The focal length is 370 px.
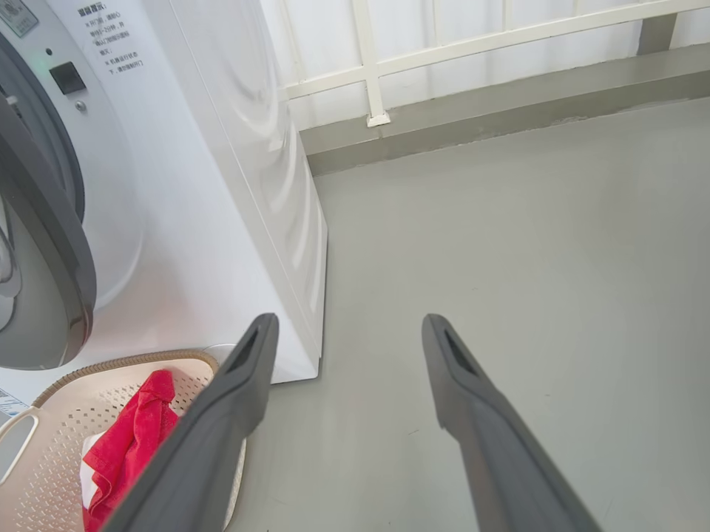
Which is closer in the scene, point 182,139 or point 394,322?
point 182,139

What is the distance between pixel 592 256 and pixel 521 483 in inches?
30.37

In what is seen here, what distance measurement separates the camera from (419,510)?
1.388 ft

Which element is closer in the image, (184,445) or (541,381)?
(184,445)

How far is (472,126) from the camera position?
1.176m

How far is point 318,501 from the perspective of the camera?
452mm

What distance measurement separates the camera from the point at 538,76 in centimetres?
132.3

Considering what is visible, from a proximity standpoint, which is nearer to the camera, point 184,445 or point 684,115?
point 184,445

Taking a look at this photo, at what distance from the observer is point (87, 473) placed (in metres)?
0.451

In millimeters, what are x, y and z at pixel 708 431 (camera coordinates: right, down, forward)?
(434, 203, 428)

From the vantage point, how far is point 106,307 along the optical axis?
0.461 m

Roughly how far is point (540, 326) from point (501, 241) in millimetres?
244

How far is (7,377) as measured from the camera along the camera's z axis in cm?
55.1

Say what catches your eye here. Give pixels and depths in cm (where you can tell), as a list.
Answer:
- door [53,244]
- raised grey kerb [531,111]: 115.2 cm
- white washing machine [197,222]: 39.3 cm
- white railing [367,66]: 120.7 cm

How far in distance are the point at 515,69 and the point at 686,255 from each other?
0.959 meters

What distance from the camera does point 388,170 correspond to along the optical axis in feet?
3.882

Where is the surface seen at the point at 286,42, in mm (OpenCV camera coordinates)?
(-224, -724, 1213)

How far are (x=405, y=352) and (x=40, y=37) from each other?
0.588 metres
